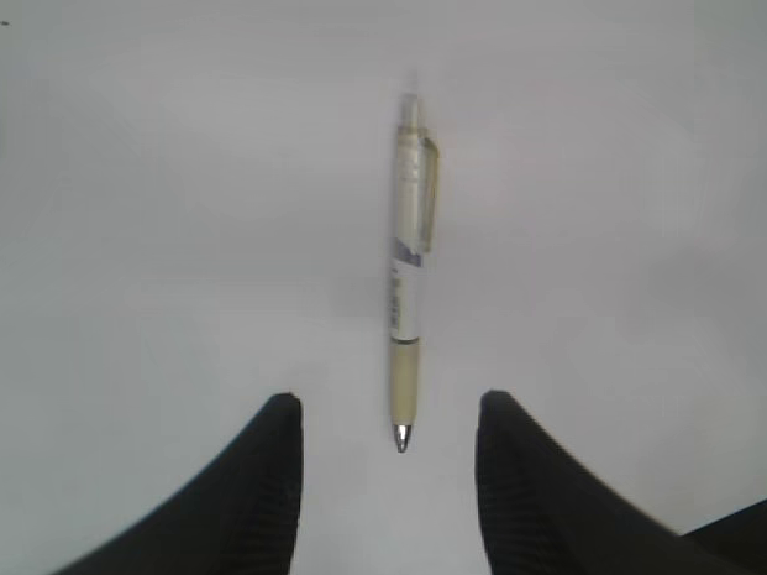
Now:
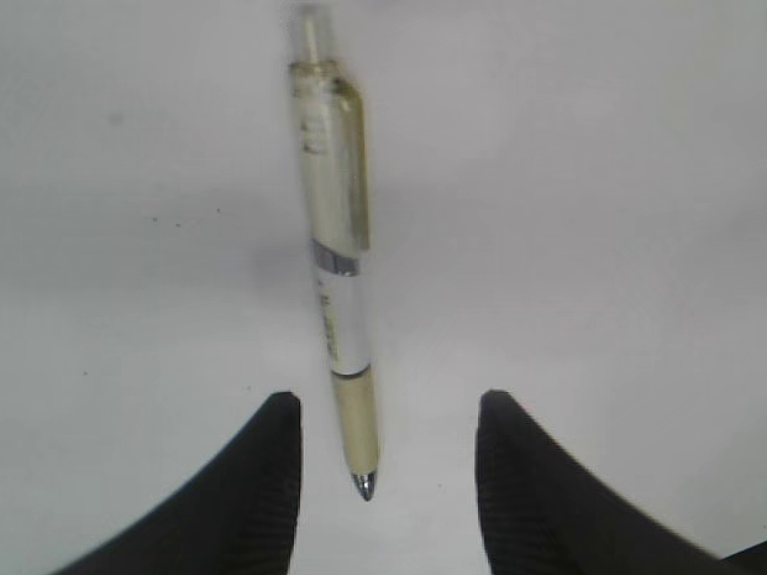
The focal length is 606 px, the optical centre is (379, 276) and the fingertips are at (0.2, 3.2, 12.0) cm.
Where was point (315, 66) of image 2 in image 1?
[415, 129]
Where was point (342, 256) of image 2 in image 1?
[413, 252]
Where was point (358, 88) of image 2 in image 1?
[437, 146]
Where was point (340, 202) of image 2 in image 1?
[417, 215]
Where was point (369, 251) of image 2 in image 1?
[430, 254]
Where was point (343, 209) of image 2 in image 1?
[419, 220]
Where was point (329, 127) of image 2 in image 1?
[419, 166]
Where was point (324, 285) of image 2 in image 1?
[397, 271]
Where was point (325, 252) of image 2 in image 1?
[401, 247]
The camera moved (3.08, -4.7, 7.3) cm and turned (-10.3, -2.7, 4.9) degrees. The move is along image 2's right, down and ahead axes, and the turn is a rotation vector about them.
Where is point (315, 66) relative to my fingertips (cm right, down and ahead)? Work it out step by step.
Same point in image 1: (415, 129)
Lens distortion: small
Corrected for the turn = (415, 129) rotated by (10.3, 2.7, -4.9) degrees = (429, 2)
Parallax in x = 429 − 315 = 114 px
Pixels from centre = 429 − 379 = 50 px
Depth = (focal length × move right − pixels from centre × move ahead) / parallax = (606 × 3.08 − 50 × 7.3) / 114 = (1866.48 − 365) / 114 = 1501.48 / 114 = 13.2 cm
Right of the camera = (x − centre x) × depth / focal length = (315 − 379) × 13.2 / 606 = -1.4 cm
Down from the camera = (y − centre y) × depth / focal length = (66 − 276) × 13.2 / 606 = -4.6 cm
Offset = (right, down, depth) − fingertips = (-1.4, -4.6, 13.2) − (0.2, 3.2, 12.0) = (-1.6, -7.8, 1.2) cm
Is that point where the fingertips would close? no
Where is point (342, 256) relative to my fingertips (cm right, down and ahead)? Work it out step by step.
Same point in image 1: (413, 252)
Lens distortion: small
Corrected for the turn = (413, 252) rotated by (10.3, 2.7, -4.9) degrees = (436, 137)
Parallax in y = 137 − 256 = -119 px
Pixels from centre = 137 − 276 = -139 px
Depth = (focal length × move down − pixels from centre × move ahead) / parallax = (606 × (-4.7) − (-139) × 7.3) / (-119) = (-2848.2 − (-1014.7)) / (-119) = -1833.5 / (-119) = 15.4 cm
Right of the camera = (x − centre x) × depth / focal length = (342 − 379) × 15.4 / 606 = -0.9 cm
Down from the camera = (y − centre y) × depth / focal length = (256 − 276) × 15.4 / 606 = -0.5 cm
Offset = (right, down, depth) − fingertips = (-0.9, -0.5, 15.4) − (0.2, 3.2, 12.0) = (-1.1, -3.7, 3.4) cm
Is that point where the fingertips would close? no
